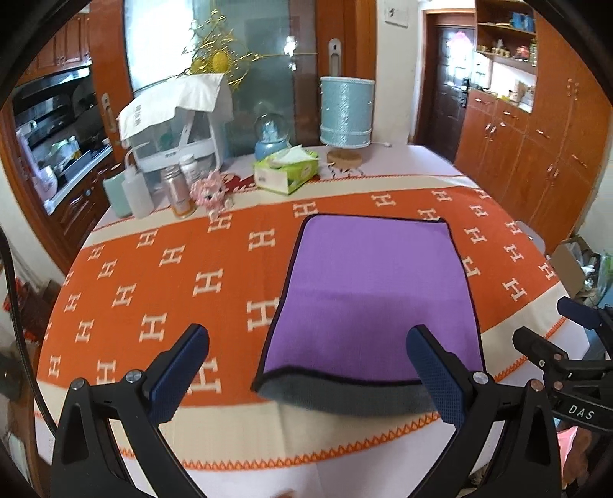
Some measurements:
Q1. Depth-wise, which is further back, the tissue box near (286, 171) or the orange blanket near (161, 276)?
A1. the tissue box

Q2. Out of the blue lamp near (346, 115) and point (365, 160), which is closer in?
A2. the blue lamp near (346, 115)

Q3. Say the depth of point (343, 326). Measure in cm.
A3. 28.2 centimetres

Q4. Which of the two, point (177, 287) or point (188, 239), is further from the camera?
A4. point (188, 239)

